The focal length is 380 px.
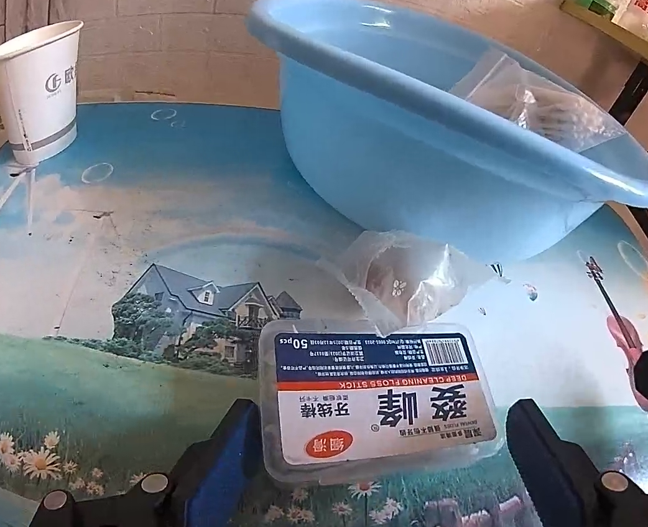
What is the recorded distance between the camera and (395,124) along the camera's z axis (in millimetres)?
129

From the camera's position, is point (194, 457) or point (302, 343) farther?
point (302, 343)

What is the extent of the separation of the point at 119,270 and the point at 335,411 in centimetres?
11.8

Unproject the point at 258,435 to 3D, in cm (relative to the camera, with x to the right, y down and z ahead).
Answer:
(-2.1, 4.9, 10.3)

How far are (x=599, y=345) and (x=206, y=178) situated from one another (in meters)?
0.253

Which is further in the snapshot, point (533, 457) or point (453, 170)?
point (453, 170)

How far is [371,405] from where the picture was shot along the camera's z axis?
0.359 ft

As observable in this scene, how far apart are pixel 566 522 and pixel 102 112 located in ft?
1.163

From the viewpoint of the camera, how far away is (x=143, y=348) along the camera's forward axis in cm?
13.5

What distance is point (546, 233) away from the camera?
0.537 feet

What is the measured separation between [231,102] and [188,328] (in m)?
0.654

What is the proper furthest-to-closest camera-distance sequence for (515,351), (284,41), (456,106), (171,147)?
(171,147) > (515,351) > (284,41) > (456,106)

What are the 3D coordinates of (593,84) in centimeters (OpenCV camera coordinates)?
(53.3, -39.6, 58.6)

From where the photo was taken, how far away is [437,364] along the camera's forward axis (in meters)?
0.123

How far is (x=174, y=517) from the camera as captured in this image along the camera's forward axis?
61mm

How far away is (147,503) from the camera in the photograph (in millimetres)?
63

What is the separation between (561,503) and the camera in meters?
0.059

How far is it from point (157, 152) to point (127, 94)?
0.597 meters

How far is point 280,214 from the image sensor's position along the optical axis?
0.200m

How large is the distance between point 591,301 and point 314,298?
0.183 meters

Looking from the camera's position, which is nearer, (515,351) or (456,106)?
(456,106)

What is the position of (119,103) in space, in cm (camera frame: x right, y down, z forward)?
(-17.5, -13.5, 26.8)

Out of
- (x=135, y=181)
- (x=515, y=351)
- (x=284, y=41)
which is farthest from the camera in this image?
(x=135, y=181)
